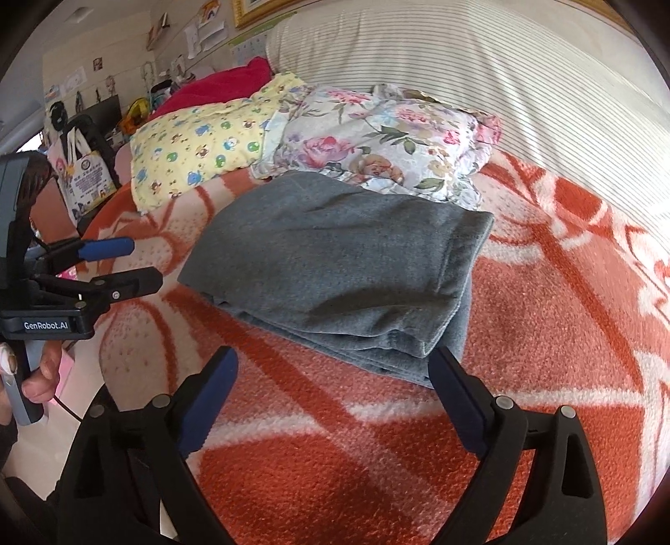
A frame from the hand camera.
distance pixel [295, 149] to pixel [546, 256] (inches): 19
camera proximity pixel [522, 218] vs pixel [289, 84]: pixel [522, 218]
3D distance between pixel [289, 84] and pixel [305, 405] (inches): 28
